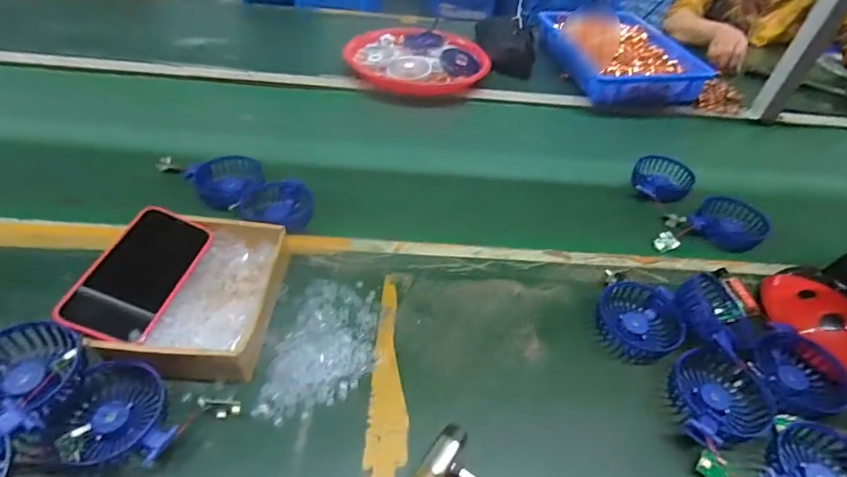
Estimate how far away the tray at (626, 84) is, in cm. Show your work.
Edge pixels: (537, 16), (717, 73)
True size ≈ 42.7 cm
Apparent size = √((717 - 537)² + (73 - 16)²) = 189 px
Focal length ≈ 460 px
Distance from the camera = focal length · true size / apparent size = 460 · 42.7 / 189 = 103.9 cm
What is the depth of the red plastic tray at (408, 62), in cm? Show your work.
Edge pixels: (345, 62), (491, 62)
True size ≈ 31.0 cm
Apparent size = 491 - 345 = 146 px
Distance from the camera = focal length · true size / apparent size = 460 · 31.0 / 146 = 97.7 cm
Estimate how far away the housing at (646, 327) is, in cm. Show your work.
Edge pixels: (596, 325), (685, 325)
True size ≈ 10.2 cm
Apparent size = 685 - 596 = 89 px
Distance from the camera = focal length · true size / apparent size = 460 · 10.2 / 89 = 52.7 cm
